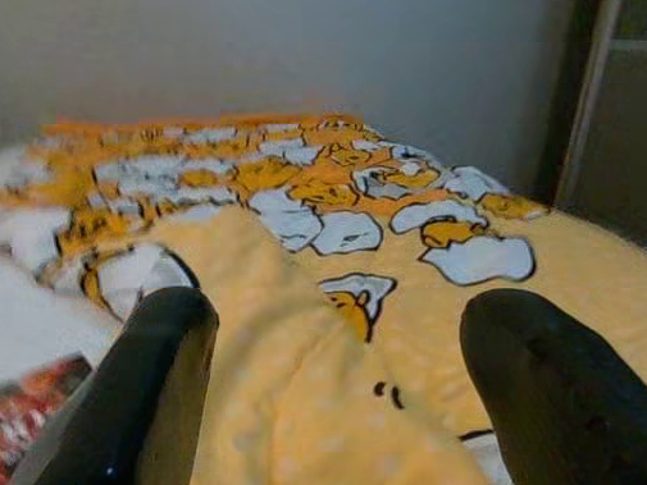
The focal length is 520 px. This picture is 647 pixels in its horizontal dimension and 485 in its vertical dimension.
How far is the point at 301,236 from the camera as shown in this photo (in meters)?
0.644

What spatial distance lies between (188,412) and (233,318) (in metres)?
0.269

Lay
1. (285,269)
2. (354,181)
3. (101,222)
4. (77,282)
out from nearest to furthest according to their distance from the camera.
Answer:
(285,269) < (77,282) < (101,222) < (354,181)

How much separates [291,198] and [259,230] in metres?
0.291

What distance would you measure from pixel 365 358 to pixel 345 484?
10.6 centimetres

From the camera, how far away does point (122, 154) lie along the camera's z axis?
100.8 cm

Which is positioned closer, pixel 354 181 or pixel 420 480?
pixel 420 480

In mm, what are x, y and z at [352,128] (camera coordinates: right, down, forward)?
(68, -263, 1222)

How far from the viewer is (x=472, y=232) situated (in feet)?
2.099

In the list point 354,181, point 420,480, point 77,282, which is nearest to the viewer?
point 420,480

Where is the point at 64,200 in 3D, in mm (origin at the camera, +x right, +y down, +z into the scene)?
(-391, -63, 770)

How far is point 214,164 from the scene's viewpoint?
3.131 feet

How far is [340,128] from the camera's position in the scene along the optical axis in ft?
3.974

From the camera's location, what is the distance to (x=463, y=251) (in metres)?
0.591

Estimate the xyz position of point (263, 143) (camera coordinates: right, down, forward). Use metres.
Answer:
(-0.125, -0.203, 1.082)

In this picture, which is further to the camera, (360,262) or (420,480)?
(360,262)

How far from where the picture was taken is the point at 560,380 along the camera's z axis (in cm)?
7.2

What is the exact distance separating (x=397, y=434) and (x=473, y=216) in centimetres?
46.6

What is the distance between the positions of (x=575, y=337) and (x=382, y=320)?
386 millimetres

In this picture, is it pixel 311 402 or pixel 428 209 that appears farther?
pixel 428 209

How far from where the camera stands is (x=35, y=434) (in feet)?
1.051

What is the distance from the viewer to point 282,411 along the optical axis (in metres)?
0.283

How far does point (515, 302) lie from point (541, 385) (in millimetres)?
21
